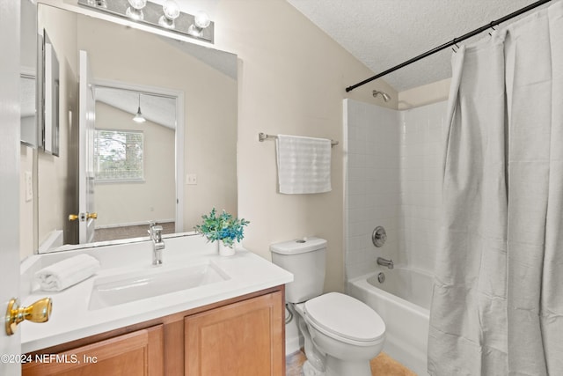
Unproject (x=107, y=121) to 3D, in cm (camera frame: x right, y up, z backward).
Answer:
(-86, 33, -137)

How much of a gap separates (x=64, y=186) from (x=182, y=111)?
2.24 feet

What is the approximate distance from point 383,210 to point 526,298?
4.89 ft

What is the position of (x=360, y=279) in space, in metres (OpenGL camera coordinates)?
(0.64, -0.75, -2.25)

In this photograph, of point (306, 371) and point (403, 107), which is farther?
point (403, 107)

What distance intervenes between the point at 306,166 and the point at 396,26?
3.82ft

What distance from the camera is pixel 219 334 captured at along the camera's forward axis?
105 centimetres

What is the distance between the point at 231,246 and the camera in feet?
4.99

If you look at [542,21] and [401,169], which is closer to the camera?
[542,21]

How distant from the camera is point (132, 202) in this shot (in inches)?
56.7

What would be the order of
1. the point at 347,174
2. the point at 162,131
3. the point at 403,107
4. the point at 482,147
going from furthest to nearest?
the point at 403,107, the point at 347,174, the point at 162,131, the point at 482,147

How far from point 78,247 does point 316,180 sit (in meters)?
1.46

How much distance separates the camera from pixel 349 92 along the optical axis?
2.30m

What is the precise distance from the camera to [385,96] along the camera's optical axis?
2.41 metres

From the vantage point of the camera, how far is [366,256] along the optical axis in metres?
2.36

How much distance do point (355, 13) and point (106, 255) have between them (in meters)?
2.14

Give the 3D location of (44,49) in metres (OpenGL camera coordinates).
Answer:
(-1.00, 0.58, -1.17)

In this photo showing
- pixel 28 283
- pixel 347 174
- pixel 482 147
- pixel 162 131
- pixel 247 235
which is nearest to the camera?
pixel 28 283

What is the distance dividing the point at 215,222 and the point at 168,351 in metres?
0.68

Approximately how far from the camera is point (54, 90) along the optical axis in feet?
4.01

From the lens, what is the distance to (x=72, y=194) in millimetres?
1287

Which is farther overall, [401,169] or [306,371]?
[401,169]

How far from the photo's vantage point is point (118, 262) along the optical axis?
1360 mm
